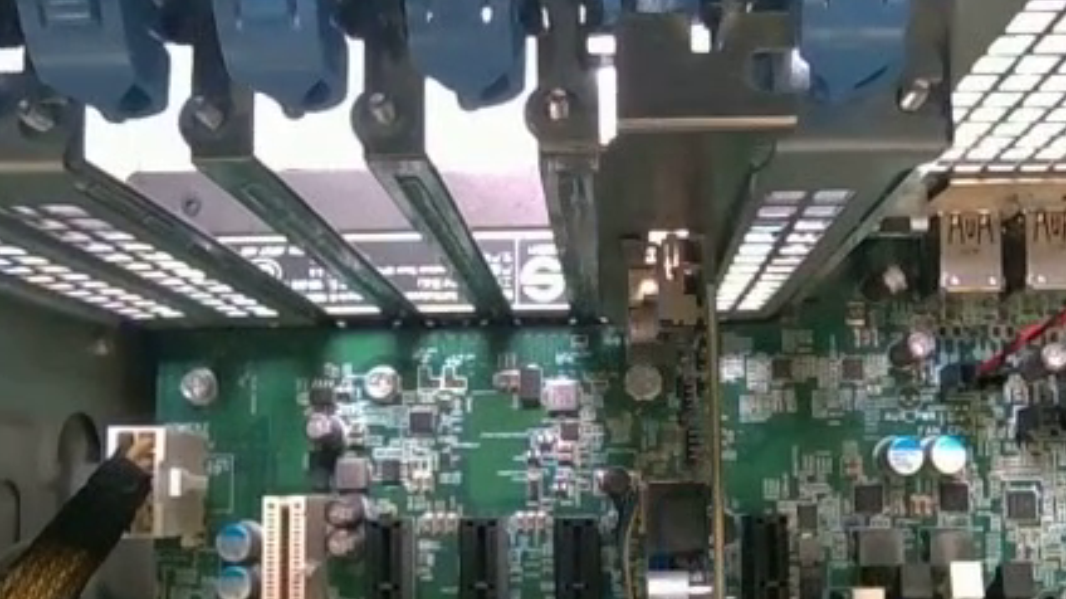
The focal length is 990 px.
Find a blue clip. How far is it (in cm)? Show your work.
Pixel: (260, 3)
Opposite edges: (216, 25), (335, 3)
Size in the image = √((335 − 216)² + (25 − 3)²) = 121 px
Physical size ≈ 1.2 cm
Distance = focal length × physical size ÷ size in the image = 990 × 1.2 ÷ 121 = 9.8 cm
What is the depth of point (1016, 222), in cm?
20.8
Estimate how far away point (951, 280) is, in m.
0.207
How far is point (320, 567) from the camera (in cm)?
21.4
